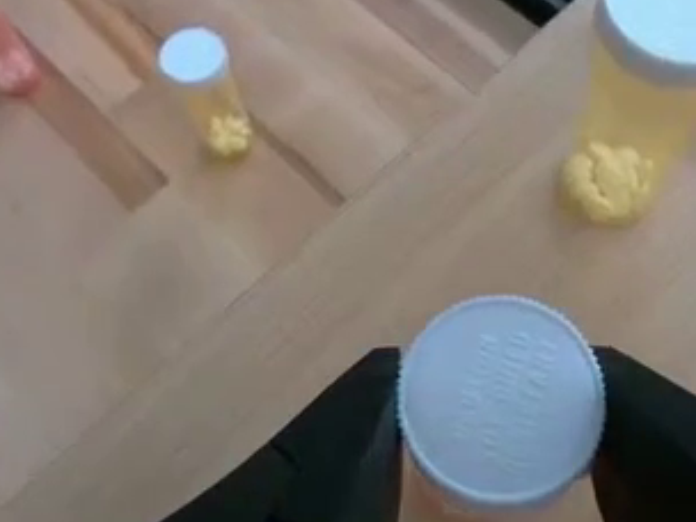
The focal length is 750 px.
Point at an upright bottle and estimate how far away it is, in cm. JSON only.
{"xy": [500, 399], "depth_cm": 9.3}
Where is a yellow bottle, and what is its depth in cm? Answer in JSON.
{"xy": [655, 72], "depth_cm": 12.0}
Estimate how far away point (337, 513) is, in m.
0.061
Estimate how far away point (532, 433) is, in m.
0.091
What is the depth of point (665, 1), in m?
0.119
